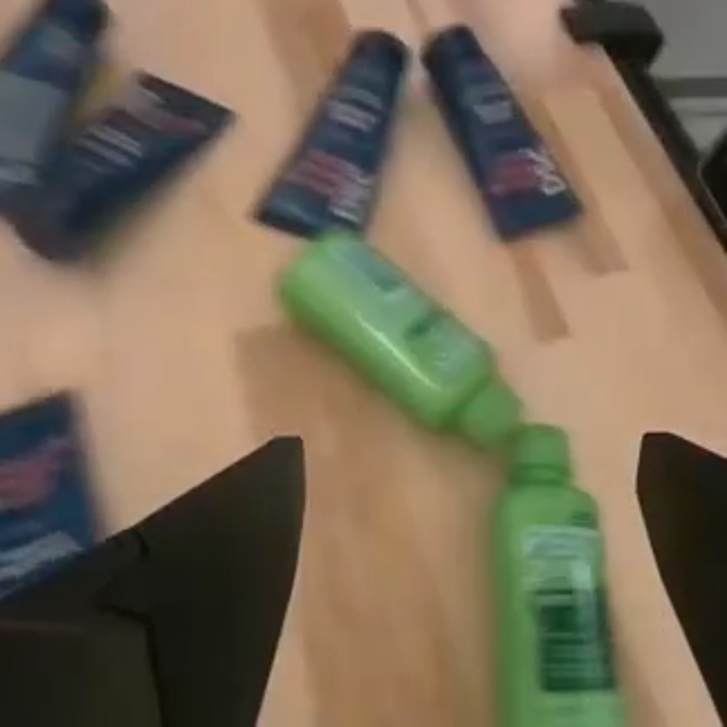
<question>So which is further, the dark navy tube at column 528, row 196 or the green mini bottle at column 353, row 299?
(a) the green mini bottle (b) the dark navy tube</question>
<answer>b</answer>
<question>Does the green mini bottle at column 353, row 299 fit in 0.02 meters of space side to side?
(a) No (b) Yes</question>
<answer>a</answer>
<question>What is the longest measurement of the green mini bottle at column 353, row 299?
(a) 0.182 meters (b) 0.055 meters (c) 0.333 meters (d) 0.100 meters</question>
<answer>d</answer>
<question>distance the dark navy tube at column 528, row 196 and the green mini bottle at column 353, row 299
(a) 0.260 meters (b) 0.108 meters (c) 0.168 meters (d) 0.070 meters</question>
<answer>b</answer>
